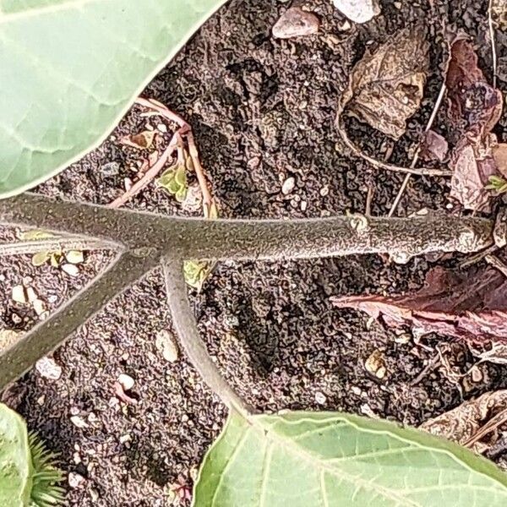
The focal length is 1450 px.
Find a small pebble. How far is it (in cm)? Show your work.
Position in the image: (296, 24)
Edges: (273, 29), (318, 19)
Apparent span = sqrt((318 - 273)**2 + (29 - 19)**2) = 46 px
True span ~ 1.3 cm
Depth = focal length * true span / apparent span = 1450 * 1.3 / 46 = 41.0 cm
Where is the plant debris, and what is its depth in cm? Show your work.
Position in the image: (471, 127)
Edges: (466, 40), (477, 209)
Apparent span = sqrt((477 - 466)**2 + (209 - 40)**2) = 169 px
True span ~ 4.8 cm
Depth = focal length * true span / apparent span = 1450 * 4.8 / 169 = 41.2 cm
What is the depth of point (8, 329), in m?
0.465
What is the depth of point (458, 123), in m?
0.414
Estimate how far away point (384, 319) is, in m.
0.425
